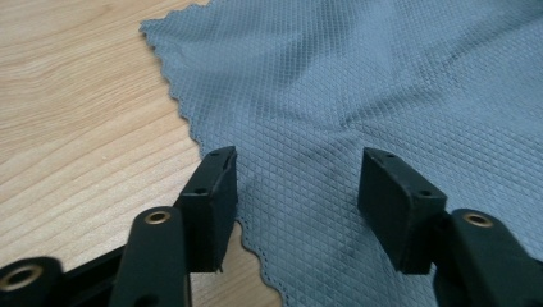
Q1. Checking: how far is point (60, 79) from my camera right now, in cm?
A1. 14.3

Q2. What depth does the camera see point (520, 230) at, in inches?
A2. 3.6

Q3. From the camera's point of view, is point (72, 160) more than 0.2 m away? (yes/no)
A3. no

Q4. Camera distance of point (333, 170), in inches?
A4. 4.0

